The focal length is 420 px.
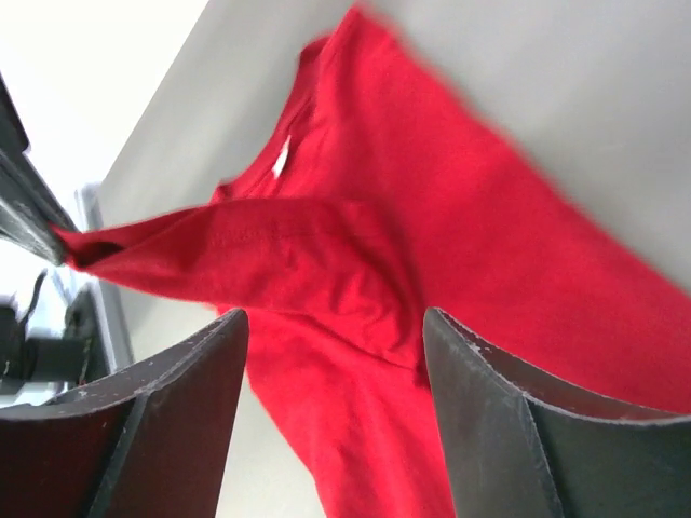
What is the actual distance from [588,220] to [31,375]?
21.31 inches

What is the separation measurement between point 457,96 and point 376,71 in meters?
0.070

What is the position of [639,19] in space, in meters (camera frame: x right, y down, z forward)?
(0.149, -0.123, 0.211)

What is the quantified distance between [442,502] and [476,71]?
0.824 ft

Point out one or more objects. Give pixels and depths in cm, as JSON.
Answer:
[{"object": "cloth", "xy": [357, 357], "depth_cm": 26.3}]

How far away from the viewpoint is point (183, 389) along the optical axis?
88 millimetres

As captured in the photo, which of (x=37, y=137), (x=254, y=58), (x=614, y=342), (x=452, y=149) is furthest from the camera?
(x=37, y=137)

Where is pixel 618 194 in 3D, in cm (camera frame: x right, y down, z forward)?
(13.2, -3.3, 20.2)

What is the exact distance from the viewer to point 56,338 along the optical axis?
48.9 centimetres

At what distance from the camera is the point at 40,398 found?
0.477m

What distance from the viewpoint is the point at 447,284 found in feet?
0.788

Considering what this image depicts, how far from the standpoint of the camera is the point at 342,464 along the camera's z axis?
10.14 inches

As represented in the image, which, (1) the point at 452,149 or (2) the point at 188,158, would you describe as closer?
(1) the point at 452,149

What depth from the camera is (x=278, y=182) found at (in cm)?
35.7

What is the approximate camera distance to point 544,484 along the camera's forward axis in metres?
0.063

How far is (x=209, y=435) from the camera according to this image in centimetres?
10.6

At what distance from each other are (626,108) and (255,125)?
30.3cm

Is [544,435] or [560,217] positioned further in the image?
[560,217]
